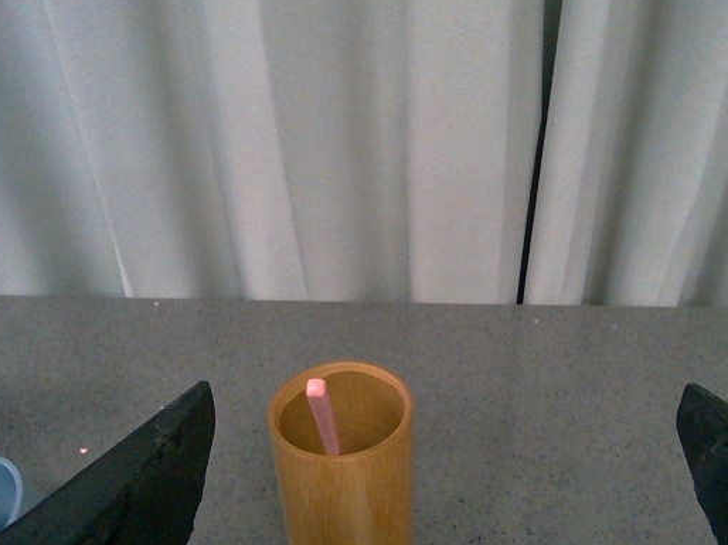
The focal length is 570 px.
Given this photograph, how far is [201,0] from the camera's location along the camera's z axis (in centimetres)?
50.4

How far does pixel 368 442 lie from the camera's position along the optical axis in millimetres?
367

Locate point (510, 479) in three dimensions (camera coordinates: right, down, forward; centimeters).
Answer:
(11.1, 15.7, 42.3)

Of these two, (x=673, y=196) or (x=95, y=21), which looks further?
(x=673, y=196)

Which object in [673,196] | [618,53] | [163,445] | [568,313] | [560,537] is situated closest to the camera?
[163,445]

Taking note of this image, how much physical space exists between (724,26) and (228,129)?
0.46 m

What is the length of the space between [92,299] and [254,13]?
0.38 metres

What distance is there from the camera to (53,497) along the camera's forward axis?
7.3 centimetres

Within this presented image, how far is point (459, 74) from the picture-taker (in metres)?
0.50

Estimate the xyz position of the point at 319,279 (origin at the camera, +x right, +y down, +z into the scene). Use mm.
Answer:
(-50, 8, 641)

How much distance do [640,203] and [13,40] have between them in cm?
65.6

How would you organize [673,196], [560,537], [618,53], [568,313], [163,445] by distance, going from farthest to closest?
[568,313], [673,196], [618,53], [560,537], [163,445]

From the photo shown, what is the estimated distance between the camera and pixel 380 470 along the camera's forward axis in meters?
0.29

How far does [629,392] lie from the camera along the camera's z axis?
0.50m

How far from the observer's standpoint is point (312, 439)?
355 millimetres

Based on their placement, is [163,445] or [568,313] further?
[568,313]

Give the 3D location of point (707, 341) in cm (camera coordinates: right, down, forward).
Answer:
(35.2, 7.1, 55.9)

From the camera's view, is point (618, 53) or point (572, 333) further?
point (572, 333)

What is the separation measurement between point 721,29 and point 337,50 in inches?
13.28

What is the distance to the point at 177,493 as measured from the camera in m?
0.09

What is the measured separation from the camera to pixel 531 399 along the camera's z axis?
495mm

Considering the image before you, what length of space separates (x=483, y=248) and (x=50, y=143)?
0.48 metres

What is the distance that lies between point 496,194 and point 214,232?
32.5cm
